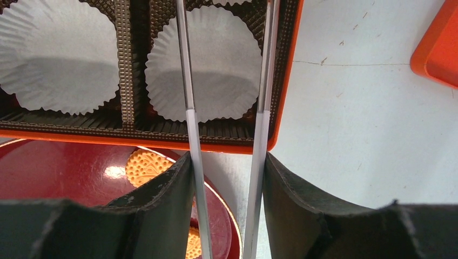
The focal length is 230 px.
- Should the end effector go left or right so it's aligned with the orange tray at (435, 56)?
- Right.
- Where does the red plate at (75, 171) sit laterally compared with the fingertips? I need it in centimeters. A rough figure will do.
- Left: 15 centimeters.
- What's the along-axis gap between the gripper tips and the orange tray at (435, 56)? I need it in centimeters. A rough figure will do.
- 9 centimeters.
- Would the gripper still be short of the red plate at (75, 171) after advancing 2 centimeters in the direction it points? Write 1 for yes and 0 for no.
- 1
